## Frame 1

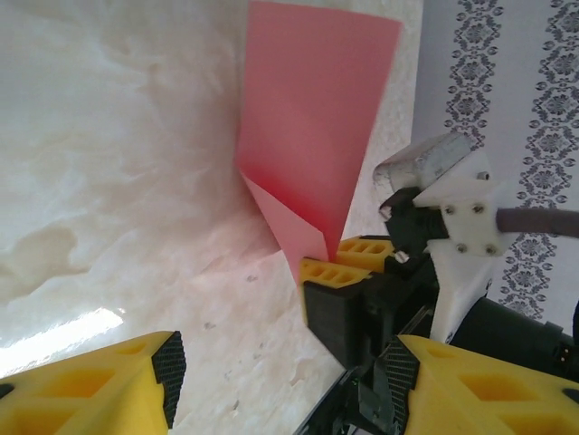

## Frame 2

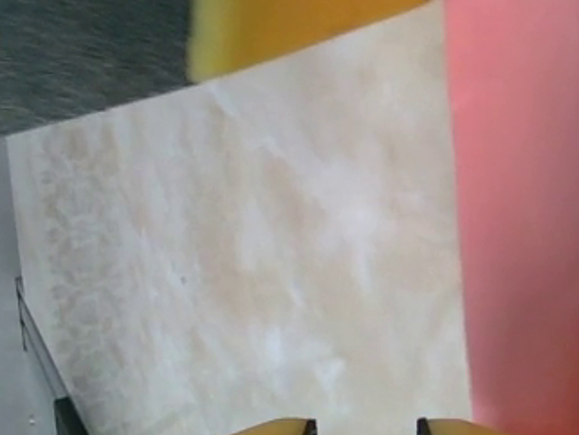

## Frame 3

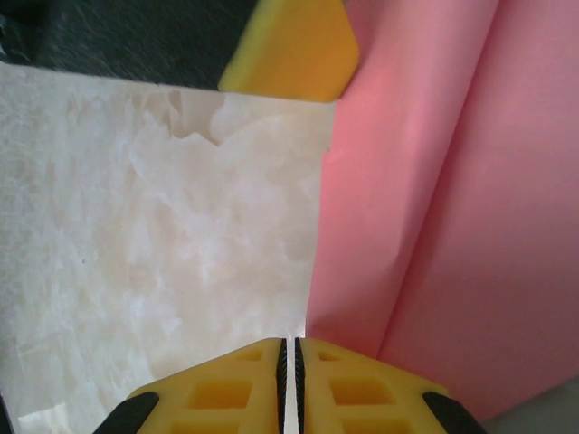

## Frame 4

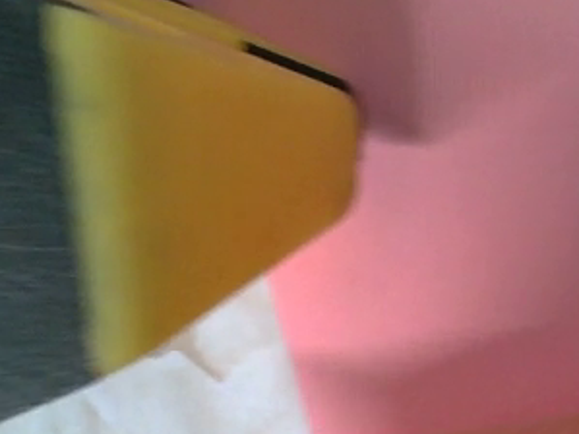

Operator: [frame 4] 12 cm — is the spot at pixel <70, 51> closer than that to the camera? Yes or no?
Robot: yes
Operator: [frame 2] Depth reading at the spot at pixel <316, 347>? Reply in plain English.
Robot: 17.1 cm, roughly.
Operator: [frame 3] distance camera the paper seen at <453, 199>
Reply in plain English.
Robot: 8.2 cm or so.
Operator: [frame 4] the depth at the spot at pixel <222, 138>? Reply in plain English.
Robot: Maybe 7.8 cm.
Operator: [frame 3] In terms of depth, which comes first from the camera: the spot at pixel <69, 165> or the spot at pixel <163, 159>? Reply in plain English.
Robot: The nearer one is the spot at pixel <163, 159>.
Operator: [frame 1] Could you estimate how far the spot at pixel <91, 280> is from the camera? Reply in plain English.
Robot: I'd estimate 17.9 cm.
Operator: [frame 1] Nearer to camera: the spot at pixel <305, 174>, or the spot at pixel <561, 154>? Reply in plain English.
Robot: The spot at pixel <305, 174>, it seems.
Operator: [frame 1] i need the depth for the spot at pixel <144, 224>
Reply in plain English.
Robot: The depth is 20.0 cm.
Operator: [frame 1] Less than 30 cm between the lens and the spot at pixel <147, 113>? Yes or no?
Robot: yes
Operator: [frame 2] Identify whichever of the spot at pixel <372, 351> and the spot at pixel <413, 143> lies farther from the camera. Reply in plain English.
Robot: Probably the spot at pixel <372, 351>.
